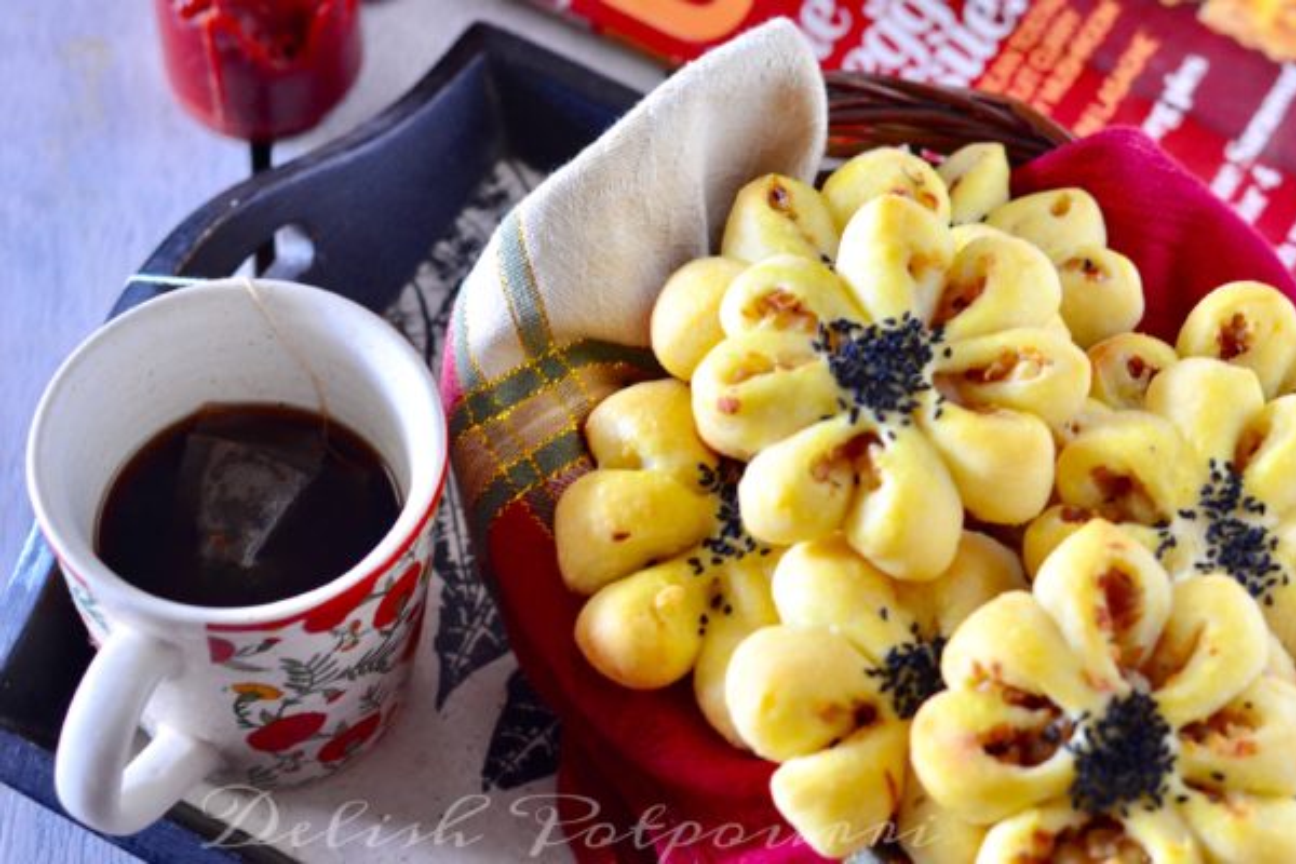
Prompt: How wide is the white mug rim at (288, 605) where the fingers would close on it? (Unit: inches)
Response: approximately 3.3 inches

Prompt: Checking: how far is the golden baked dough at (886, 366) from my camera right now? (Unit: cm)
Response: approximately 53.7 centimeters

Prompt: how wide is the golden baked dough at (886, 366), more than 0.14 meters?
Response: no

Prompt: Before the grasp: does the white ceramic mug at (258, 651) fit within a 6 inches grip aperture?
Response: yes

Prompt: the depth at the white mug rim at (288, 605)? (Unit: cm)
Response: approximately 53.3 centimeters

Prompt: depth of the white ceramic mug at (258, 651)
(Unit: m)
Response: approximately 0.540 meters

